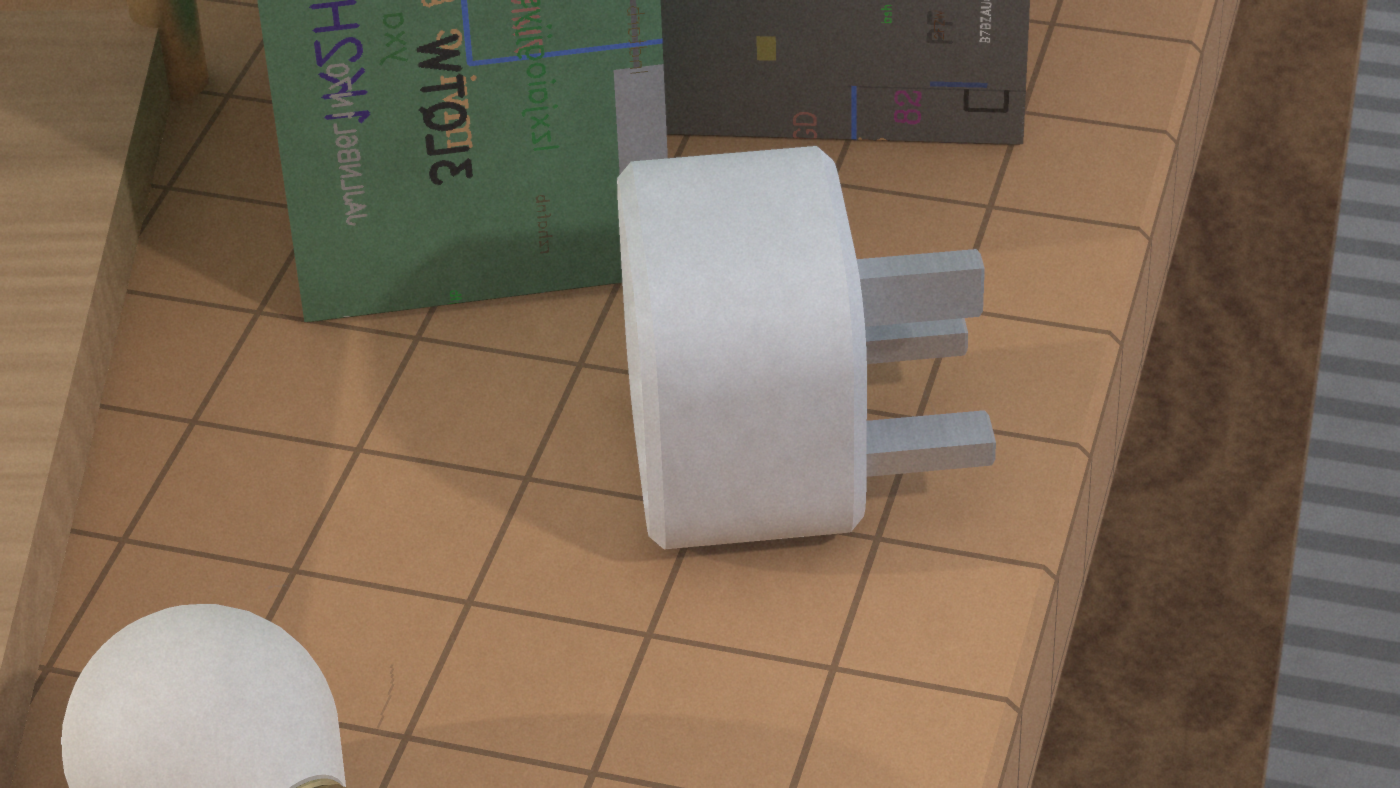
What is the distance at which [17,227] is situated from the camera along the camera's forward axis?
0.449m

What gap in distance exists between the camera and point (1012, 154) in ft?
1.569

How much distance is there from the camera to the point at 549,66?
1.412 ft

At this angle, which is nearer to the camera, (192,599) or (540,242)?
(192,599)

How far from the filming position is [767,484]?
1.313 ft

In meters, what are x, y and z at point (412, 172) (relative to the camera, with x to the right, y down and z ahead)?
(-0.040, -0.031, 0.438)

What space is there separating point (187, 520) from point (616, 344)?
0.217 feet

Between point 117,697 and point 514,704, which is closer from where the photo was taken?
point 117,697

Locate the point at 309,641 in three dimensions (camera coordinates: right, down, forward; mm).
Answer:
(-50, 32, 406)

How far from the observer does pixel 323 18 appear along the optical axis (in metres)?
0.419

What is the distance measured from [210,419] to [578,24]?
0.245 ft

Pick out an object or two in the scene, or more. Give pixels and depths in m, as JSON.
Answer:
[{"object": "plug", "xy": [775, 348], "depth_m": 0.388}]

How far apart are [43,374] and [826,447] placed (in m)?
0.108

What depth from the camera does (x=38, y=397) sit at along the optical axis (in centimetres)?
42.1

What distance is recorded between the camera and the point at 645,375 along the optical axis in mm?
389

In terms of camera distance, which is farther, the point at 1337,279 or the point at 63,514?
the point at 1337,279

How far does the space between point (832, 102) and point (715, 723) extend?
4.74 inches

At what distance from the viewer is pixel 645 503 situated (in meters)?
0.413
